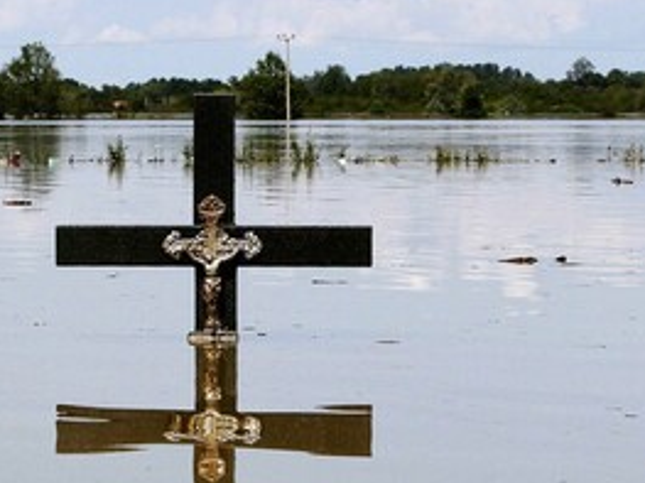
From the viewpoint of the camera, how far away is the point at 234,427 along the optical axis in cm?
1043

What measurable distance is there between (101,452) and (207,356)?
3.64 meters

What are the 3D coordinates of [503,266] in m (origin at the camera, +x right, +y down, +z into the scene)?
(1.82, 0.25, 20.90)

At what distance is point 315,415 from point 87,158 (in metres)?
55.1

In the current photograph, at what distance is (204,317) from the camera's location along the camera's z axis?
46.5 ft

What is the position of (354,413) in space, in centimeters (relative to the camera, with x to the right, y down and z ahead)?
(17, 92, 1102)

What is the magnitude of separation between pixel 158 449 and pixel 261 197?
2756cm

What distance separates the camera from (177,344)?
14.1 meters

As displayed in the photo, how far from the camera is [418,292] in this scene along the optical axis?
18.1 meters

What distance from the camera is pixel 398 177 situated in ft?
156

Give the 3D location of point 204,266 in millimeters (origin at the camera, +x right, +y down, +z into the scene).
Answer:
(-793, 165, 13907)

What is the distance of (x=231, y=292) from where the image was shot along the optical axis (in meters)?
14.3

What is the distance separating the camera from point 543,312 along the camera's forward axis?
1624cm

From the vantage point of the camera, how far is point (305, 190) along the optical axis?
1615 inches

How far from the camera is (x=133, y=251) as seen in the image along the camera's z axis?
46.0 feet

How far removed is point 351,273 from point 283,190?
20.7 metres
